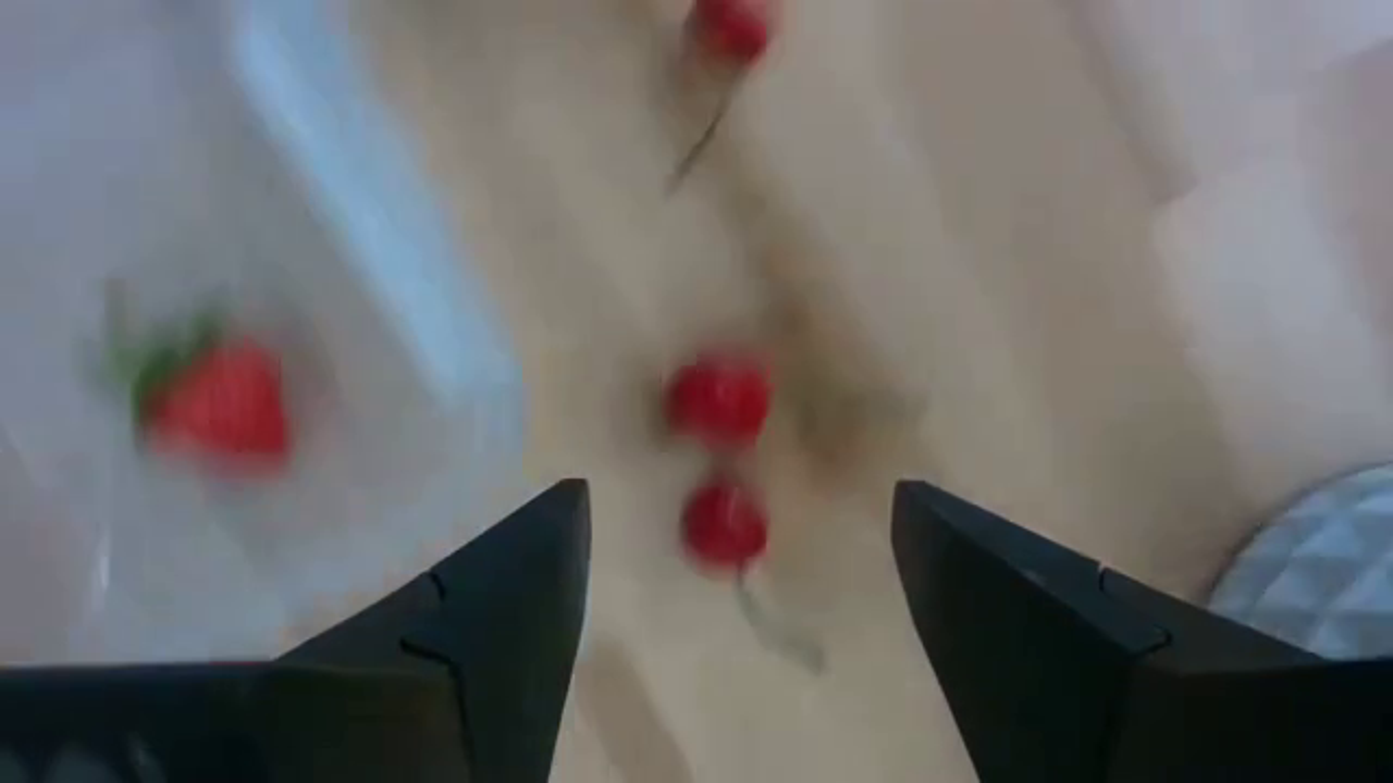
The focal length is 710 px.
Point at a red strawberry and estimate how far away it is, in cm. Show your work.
Location: (214, 409)
Opposite edges: (144, 403), (281, 403)
Apparent size = 281 - 144 = 137 px
Physical size ~ 3.4 cm
Distance from the camera = focal length * physical size / apparent size = 710 * 3.4 / 137 = 17.6 cm
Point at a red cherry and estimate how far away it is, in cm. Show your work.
Location: (723, 514)
Opposite edges: (724, 479), (724, 568)
Apparent size = 568 - 479 = 89 px
Physical size ~ 2.5 cm
Distance from the camera = focal length * physical size / apparent size = 710 * 2.5 / 89 = 19.9 cm
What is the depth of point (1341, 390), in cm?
19.7
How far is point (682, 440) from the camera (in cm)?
19.9
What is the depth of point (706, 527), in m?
0.189
